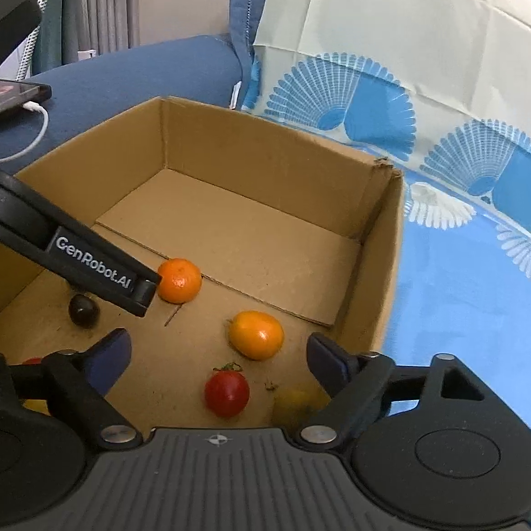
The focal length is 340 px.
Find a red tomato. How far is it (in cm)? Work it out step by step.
Position in the image: (226, 391)
Edges: (204, 393), (249, 393)
Size in pixels = 249 - 204 = 45 px
True size ≈ 2.9 cm
Depth = focal length * true size / size in pixels = 340 * 2.9 / 45 = 21.9 cm
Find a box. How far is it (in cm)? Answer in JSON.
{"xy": [289, 220], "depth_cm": 36.9}
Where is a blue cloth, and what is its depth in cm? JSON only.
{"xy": [198, 68], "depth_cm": 46.6}
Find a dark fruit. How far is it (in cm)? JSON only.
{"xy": [84, 313], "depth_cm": 24.5}
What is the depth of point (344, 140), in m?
0.541
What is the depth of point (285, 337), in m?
0.266
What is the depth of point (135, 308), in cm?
13.7
